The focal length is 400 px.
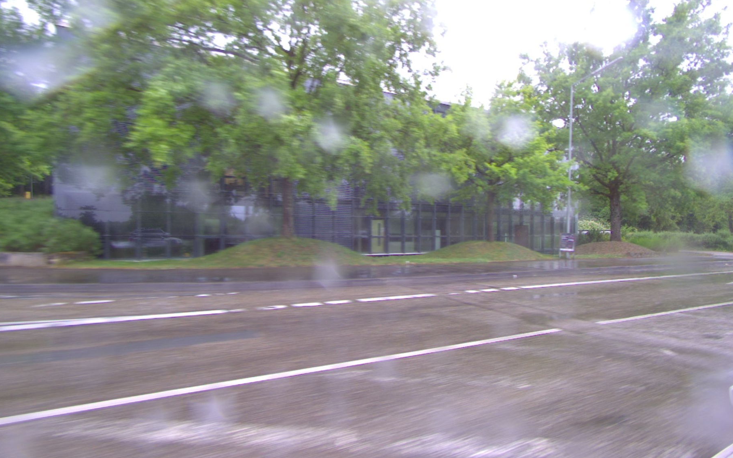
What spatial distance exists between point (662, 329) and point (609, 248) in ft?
66.3

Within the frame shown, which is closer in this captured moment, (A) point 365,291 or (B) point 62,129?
(A) point 365,291

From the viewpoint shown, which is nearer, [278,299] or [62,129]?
[278,299]

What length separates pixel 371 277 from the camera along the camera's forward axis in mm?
10835

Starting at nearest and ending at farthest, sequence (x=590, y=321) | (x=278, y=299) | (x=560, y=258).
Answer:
(x=590, y=321)
(x=278, y=299)
(x=560, y=258)

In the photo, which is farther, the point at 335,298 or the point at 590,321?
the point at 335,298

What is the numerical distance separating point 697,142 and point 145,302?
80.3ft

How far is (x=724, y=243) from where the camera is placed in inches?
1308

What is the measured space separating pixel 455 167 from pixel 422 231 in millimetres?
15417

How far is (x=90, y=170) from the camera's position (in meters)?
18.4

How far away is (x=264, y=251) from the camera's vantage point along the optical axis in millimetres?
13933

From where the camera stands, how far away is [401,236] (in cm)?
2727

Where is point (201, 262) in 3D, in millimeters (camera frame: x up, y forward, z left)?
(-1030, 12778, 5317)

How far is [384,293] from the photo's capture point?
8.62 m

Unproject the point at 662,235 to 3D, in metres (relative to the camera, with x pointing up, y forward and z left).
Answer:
(-0.58, 37.60, -27.69)

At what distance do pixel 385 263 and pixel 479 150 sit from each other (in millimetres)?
11508

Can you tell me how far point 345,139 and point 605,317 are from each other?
7.64 metres

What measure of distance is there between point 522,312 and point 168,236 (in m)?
18.2

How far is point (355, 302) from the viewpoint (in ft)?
25.7

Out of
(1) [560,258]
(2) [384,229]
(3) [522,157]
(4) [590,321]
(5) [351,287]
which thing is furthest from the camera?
(2) [384,229]

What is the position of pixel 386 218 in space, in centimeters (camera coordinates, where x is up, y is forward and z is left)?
(65, 2660, -136)

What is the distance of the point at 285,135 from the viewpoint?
11155 millimetres

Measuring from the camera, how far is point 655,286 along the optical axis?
1070 cm
